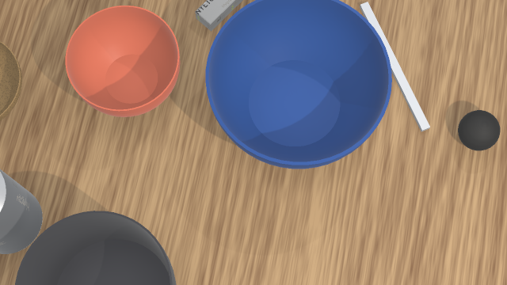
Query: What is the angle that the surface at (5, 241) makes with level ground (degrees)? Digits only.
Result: 90
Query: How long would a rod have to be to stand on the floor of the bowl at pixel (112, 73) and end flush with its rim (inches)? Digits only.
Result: 2.2
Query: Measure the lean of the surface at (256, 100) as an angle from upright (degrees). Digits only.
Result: 90
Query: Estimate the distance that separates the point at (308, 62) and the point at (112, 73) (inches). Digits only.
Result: 7.9
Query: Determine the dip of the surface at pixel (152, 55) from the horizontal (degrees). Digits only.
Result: 40
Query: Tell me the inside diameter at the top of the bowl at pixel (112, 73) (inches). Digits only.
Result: 4.2
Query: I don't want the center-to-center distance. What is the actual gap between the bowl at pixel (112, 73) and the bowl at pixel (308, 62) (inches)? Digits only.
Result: 1.2
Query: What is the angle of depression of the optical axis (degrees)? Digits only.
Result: 74
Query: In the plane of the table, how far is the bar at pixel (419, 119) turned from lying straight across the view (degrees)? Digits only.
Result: 68
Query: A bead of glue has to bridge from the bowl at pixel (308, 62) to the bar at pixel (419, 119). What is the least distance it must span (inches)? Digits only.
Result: 1.8
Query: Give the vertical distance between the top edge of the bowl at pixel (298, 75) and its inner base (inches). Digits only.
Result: 3.0
